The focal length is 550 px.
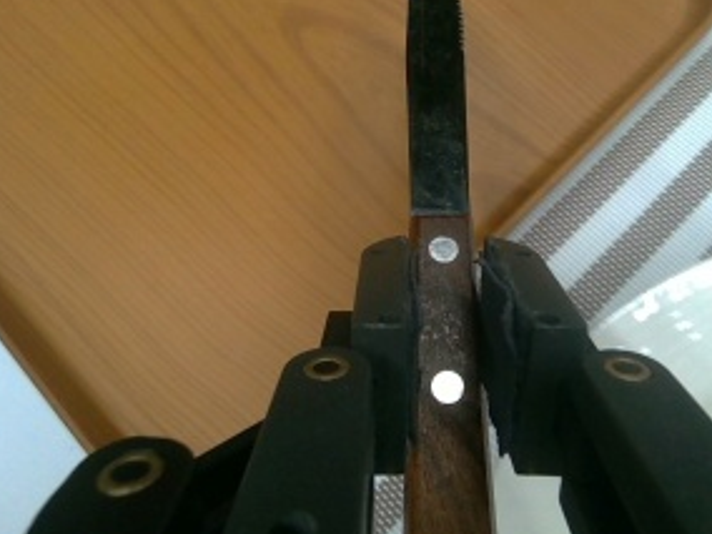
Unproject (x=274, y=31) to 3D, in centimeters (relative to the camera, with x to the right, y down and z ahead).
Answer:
(-2.9, -8.6, 20.2)

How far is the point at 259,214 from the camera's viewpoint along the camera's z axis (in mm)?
184

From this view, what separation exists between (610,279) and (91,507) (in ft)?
0.506

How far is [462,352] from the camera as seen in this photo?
0.310 ft

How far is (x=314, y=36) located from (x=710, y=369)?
16.6 centimetres

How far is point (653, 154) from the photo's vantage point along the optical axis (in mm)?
175

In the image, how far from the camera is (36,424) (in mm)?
174

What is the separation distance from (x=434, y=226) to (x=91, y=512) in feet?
0.239

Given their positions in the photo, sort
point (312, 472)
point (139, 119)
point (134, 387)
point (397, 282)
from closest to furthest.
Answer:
point (312, 472)
point (397, 282)
point (134, 387)
point (139, 119)

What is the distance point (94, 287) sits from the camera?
0.604 feet

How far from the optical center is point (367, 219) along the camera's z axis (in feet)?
0.585

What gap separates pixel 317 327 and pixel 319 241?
0.091 ft

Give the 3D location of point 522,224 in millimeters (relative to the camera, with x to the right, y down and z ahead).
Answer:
(54, -14, 173)

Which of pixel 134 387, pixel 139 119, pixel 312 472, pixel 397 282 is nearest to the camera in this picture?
pixel 312 472

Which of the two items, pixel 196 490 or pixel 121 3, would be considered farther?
pixel 121 3

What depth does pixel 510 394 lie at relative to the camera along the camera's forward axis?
0.267 ft

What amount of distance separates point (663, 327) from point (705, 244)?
0.053 meters

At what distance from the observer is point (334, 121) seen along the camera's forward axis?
0.189 metres

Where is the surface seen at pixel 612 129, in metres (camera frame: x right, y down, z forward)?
(0.081, -0.044, 0.166)

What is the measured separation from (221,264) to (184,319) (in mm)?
21

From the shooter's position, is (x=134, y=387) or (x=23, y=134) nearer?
(x=134, y=387)

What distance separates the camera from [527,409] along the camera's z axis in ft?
0.258

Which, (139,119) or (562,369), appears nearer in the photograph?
(562,369)
